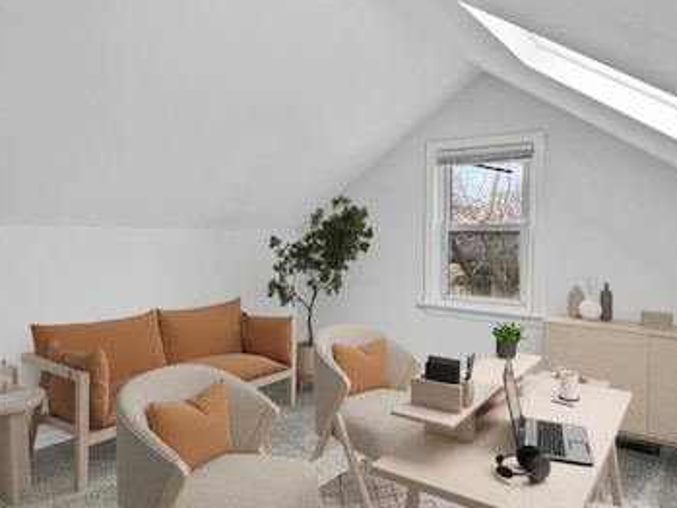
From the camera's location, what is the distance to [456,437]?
2269 mm

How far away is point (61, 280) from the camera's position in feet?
13.1

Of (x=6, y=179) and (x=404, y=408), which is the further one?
(x=6, y=179)

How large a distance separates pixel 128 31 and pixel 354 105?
2.17 metres

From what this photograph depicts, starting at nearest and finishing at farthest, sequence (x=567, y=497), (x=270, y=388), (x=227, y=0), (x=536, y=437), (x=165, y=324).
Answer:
(x=567, y=497)
(x=536, y=437)
(x=227, y=0)
(x=165, y=324)
(x=270, y=388)

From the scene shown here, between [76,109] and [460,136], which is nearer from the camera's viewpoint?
[76,109]

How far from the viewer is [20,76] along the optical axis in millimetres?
2623

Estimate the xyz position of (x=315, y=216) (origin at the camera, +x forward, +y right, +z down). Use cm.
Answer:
(534, -25, -43)

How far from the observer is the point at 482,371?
298 cm

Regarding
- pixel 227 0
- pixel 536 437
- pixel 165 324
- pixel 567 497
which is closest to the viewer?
pixel 567 497

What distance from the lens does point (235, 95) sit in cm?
362

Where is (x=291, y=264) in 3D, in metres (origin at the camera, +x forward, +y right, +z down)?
(5.77, -0.54, 0.10)

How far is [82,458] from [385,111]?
3.74 meters

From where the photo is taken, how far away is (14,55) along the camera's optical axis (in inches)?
98.2

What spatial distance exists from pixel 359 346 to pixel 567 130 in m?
2.80

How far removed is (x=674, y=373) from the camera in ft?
11.8

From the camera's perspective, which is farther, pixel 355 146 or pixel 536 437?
pixel 355 146

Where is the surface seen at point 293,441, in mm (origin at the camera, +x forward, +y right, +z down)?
(4012, -353, 1467)

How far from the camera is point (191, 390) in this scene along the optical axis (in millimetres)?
2583

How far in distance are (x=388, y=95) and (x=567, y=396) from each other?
9.82 ft

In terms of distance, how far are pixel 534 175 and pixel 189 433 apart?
385 cm

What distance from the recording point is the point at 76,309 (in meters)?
4.11

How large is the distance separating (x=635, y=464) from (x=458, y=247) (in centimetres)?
245
